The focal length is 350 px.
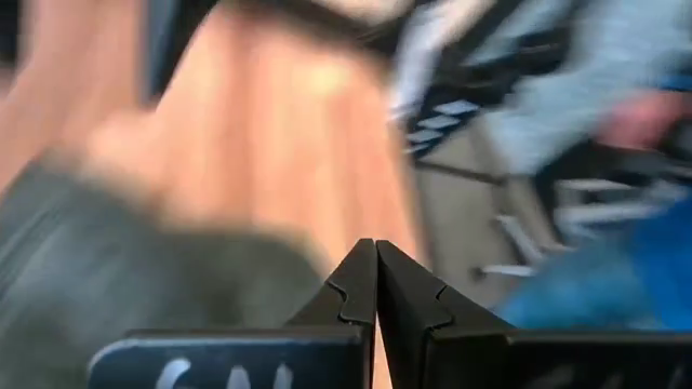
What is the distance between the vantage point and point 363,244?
10.2cm

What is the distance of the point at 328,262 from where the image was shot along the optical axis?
12.96 inches

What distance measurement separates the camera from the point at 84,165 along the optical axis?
0.262 metres

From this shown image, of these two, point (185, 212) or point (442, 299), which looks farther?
point (185, 212)

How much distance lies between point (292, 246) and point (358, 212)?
89 mm

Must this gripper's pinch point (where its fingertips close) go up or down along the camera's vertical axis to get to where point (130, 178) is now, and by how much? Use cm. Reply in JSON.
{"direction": "up", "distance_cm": 3.4}

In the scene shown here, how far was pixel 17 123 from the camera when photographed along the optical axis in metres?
0.252

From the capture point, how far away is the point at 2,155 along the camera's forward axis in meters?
0.239

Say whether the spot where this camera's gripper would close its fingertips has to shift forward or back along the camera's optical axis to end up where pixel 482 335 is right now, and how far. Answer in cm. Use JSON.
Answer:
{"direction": "back", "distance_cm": 6.9}

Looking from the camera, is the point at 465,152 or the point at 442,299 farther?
the point at 465,152

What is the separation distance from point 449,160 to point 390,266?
2042mm

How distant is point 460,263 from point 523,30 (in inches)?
50.74

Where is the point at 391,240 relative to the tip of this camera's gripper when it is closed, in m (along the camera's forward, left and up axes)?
(0.272, -0.037, -0.028)

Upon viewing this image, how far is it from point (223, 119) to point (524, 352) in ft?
1.155

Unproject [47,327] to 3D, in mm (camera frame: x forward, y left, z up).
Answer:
(210, 183, -79)

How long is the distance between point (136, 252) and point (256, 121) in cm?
17.3

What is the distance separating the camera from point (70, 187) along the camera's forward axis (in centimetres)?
25.1

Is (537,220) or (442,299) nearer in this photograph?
(442,299)

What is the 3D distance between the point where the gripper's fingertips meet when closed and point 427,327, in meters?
0.051

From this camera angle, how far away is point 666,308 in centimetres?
56.2

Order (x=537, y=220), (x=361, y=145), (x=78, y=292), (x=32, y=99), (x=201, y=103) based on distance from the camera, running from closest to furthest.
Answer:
(x=78, y=292) → (x=32, y=99) → (x=201, y=103) → (x=361, y=145) → (x=537, y=220)

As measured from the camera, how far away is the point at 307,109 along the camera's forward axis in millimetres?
409

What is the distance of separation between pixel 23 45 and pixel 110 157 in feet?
0.379

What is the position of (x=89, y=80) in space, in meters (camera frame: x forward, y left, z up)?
(0.293, 0.220, 0.099)

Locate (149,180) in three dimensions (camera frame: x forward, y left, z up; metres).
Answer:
(0.281, 0.161, 0.013)

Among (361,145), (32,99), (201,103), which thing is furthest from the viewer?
(361,145)

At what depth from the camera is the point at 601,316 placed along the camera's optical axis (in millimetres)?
657
